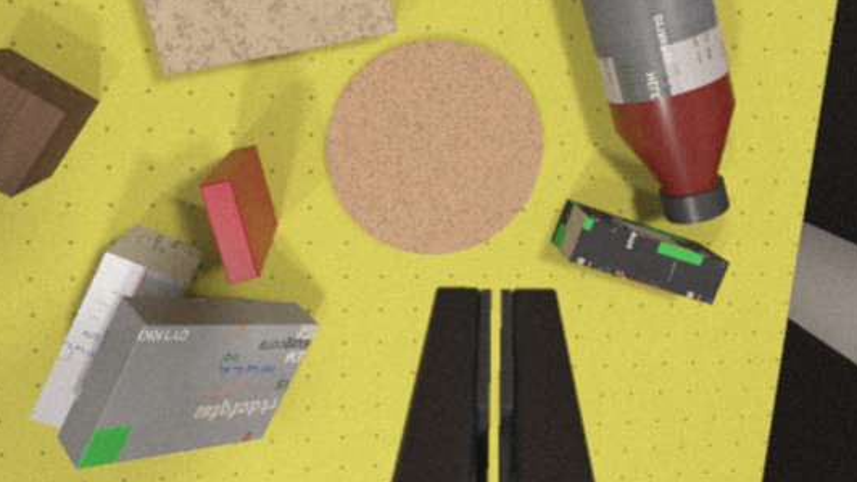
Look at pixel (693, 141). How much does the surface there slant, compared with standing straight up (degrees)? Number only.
64
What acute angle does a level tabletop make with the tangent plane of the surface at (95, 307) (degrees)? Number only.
0
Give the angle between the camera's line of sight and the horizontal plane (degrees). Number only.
72
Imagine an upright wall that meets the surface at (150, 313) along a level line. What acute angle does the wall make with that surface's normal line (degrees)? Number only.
90
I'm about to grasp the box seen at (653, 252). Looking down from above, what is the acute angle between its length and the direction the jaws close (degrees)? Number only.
20
